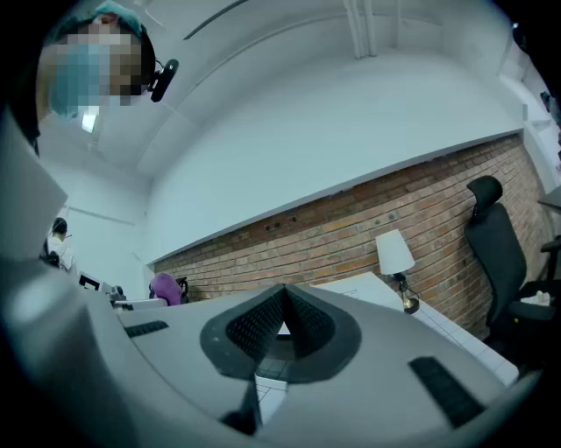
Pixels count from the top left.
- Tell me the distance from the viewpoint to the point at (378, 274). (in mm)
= 577
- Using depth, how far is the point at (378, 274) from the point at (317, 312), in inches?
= 28.6
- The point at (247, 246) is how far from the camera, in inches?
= 36.4
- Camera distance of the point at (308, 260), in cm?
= 74.2
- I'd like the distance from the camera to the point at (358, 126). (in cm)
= 62.8
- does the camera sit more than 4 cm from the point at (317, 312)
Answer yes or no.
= yes
